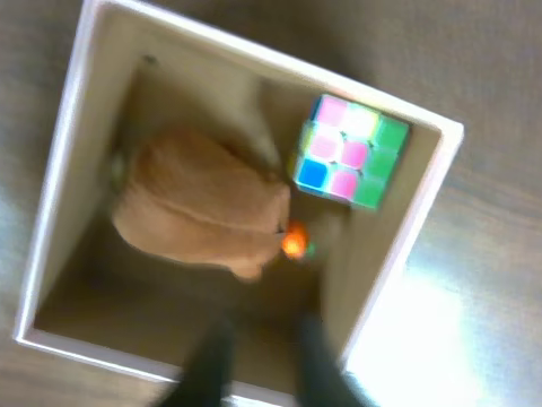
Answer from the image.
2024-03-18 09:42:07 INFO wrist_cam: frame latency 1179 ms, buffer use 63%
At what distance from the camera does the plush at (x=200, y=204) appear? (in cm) roughly 20.8 centimeters
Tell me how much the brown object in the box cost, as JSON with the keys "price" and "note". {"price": null, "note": "The price can't be told from the photo."}
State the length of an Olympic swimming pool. 50 metres
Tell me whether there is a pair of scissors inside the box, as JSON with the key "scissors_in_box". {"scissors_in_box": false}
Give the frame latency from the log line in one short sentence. The frame latency was 1179 ms.
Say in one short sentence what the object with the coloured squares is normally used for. It is a puzzle that people twist to line up its colours for fun.
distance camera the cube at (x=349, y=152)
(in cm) roughly 22.9 centimeters
